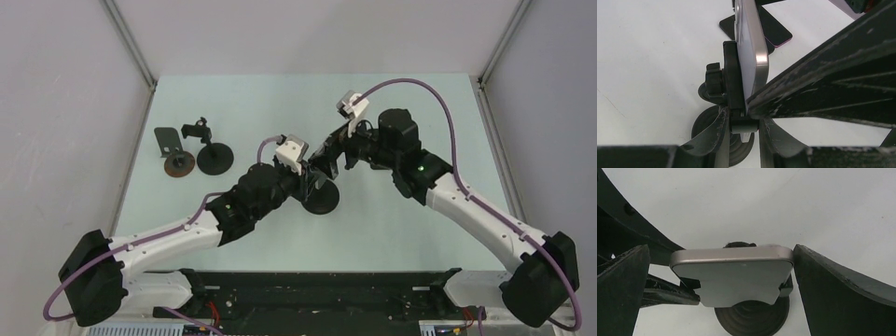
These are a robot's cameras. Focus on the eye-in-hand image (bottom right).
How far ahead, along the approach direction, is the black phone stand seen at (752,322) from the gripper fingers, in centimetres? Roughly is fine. around 3 centimetres
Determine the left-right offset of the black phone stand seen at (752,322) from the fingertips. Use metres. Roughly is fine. 0.04 metres to the right
